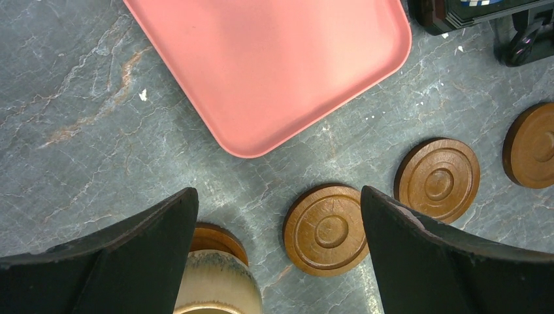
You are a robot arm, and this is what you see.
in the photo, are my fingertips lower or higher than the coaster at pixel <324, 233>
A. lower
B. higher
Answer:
B. higher
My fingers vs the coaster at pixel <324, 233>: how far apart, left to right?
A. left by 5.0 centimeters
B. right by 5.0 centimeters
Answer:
B. right by 5.0 centimeters
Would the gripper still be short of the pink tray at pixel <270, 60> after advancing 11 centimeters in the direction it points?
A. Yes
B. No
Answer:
A. Yes
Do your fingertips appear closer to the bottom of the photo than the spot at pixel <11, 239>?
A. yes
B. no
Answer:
B. no
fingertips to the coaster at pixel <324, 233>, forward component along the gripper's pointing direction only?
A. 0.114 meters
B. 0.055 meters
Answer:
B. 0.055 meters
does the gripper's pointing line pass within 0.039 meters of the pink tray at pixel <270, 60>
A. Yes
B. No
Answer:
A. Yes
